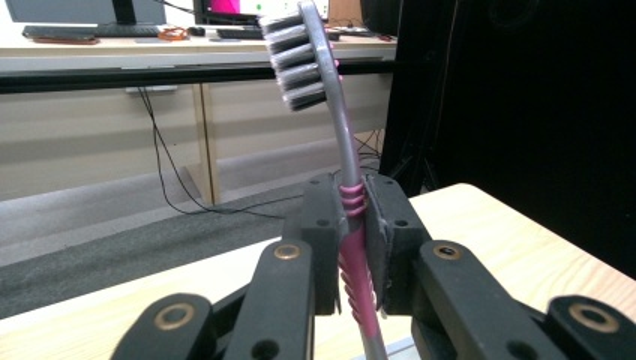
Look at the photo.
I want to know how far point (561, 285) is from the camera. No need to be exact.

17 inches.

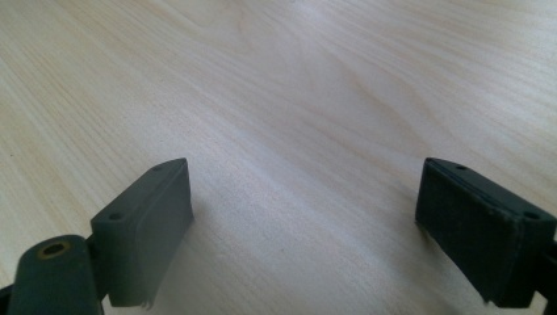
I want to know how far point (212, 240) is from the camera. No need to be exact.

4 inches.

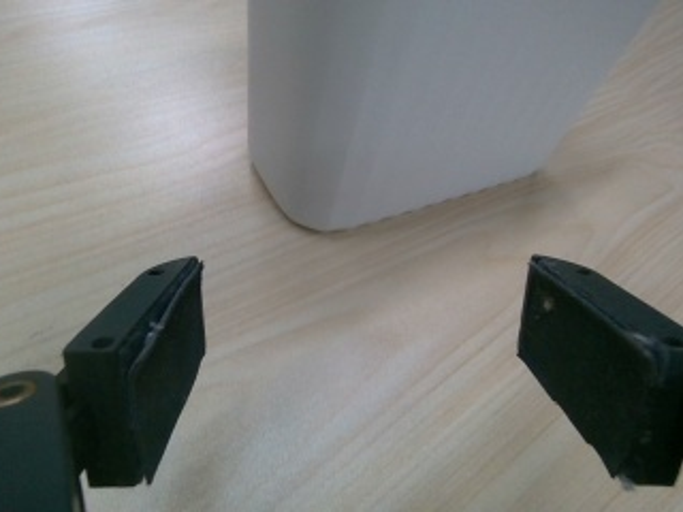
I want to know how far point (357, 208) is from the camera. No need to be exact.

7 inches.

